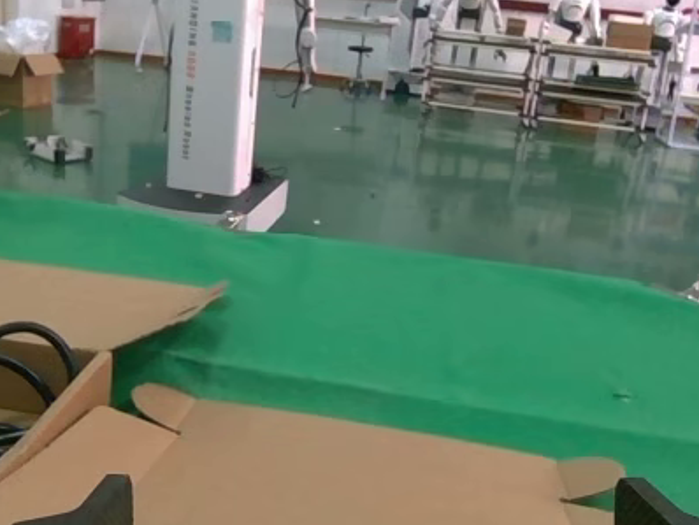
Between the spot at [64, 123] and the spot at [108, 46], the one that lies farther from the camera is the spot at [108, 46].
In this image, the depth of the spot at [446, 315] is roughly 0.66 metres.
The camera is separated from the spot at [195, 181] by 2.61 metres.
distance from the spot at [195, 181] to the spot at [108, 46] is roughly 5.21 metres
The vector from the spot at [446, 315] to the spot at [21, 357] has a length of 0.37 metres.
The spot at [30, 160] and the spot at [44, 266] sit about 3.53 metres from each other.
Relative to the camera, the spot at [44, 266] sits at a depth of 0.67 metres.
